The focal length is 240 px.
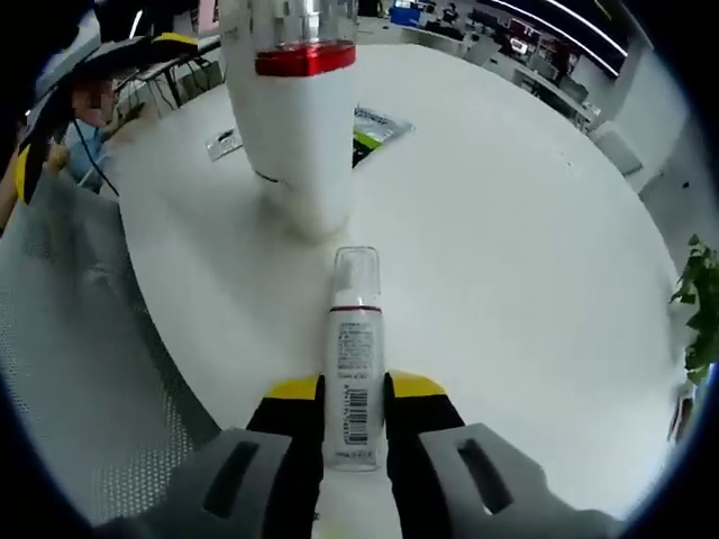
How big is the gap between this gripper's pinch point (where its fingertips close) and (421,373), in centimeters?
3.2

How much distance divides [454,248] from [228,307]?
0.17 m

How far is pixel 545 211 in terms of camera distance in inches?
8.17

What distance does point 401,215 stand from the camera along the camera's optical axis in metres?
0.19

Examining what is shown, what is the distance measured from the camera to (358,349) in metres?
0.11

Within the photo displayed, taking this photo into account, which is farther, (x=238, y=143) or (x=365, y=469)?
(x=238, y=143)

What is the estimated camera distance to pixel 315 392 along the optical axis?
8.5 cm

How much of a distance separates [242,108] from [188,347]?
0.542ft

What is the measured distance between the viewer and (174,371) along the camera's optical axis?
0.408 feet

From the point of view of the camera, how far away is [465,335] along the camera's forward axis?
0.15 metres

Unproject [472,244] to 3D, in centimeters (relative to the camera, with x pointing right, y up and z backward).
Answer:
(9.6, 2.1, -17.9)

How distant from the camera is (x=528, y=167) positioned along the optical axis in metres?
0.24

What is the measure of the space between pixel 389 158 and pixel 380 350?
7.43 inches

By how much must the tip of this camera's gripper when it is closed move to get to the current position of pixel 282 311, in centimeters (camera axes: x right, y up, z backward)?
(-6.0, 2.8, -2.2)

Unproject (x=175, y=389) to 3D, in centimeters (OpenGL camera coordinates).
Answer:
(-13.0, -8.7, -11.9)

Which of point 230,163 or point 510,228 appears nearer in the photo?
point 510,228

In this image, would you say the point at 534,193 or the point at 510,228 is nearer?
the point at 510,228

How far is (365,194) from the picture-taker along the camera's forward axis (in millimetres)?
196

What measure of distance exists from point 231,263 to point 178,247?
0.219 feet

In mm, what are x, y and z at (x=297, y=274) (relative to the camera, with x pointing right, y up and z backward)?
(-41, -3, -162)

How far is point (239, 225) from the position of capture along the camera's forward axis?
7.05 inches

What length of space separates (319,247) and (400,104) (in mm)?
271

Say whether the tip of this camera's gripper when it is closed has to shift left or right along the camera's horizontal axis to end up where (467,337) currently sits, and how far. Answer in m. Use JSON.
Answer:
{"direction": "right", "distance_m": 0.065}

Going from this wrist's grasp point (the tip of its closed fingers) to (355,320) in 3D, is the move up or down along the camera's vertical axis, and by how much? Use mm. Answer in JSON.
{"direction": "up", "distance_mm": 31}

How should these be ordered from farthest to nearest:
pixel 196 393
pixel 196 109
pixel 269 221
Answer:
pixel 196 109 > pixel 269 221 > pixel 196 393

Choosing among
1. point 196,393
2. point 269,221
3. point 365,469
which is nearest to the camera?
point 365,469

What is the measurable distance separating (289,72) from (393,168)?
0.16 metres
